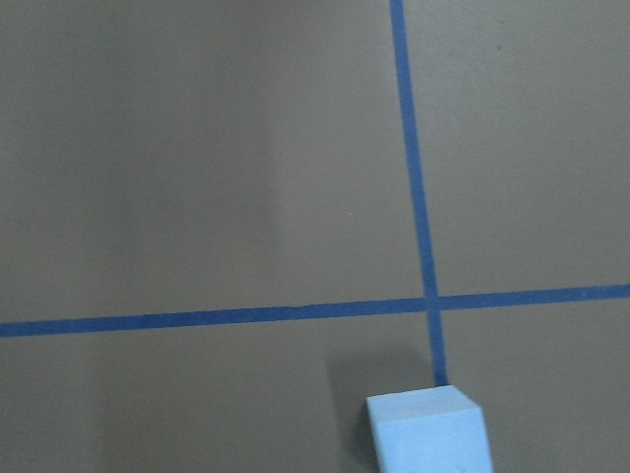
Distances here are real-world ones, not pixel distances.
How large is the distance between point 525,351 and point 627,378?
74 millimetres

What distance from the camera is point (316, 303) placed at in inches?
12.75

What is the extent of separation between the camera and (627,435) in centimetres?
31.5

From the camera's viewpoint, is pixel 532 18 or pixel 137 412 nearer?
pixel 137 412

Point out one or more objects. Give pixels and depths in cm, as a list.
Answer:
- blue block [427,434]: 25.8 cm

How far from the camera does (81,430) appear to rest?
31.8cm

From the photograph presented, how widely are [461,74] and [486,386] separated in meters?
0.225

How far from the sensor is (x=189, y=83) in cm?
33.8

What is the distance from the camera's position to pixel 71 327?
1.063 ft

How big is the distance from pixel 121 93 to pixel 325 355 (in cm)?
24.3

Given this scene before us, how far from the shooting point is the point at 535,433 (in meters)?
0.315

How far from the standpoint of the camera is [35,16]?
344mm

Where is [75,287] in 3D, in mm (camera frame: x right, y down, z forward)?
(-171, 35, 326)

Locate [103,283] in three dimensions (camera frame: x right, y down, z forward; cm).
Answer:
(-15.1, 3.2, 32.6)

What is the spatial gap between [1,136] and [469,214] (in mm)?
347

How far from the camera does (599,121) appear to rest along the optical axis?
1.093 ft

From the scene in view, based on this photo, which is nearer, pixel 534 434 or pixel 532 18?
pixel 534 434
